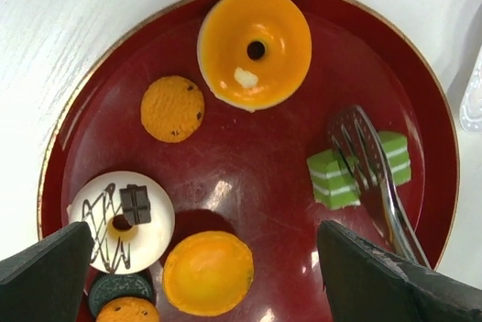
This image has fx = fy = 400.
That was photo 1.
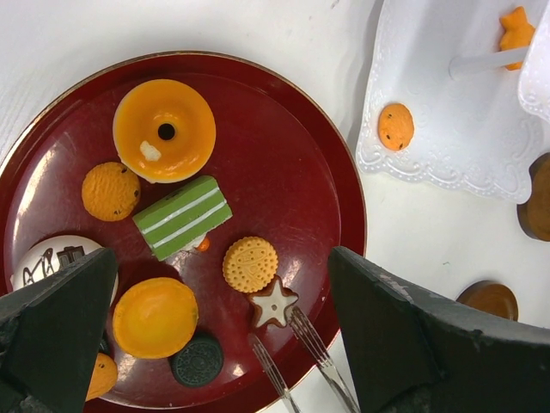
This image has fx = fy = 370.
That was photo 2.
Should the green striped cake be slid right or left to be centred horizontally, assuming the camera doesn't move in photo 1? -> left
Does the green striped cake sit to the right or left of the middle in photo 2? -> left
